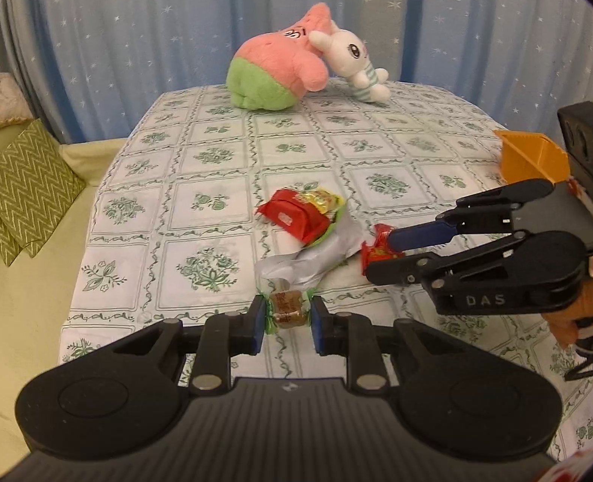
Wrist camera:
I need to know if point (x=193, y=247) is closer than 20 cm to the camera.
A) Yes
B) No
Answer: B) No
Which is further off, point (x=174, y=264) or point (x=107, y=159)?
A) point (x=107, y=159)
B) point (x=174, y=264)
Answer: A) point (x=107, y=159)
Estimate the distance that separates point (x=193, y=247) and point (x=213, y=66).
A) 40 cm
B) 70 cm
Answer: B) 70 cm
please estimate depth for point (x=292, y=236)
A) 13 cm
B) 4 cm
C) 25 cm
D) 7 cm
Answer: C) 25 cm
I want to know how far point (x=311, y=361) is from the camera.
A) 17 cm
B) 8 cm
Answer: A) 17 cm
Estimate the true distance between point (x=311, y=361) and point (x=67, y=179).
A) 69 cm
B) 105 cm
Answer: B) 105 cm
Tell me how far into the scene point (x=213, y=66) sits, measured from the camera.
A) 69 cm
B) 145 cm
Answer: A) 69 cm
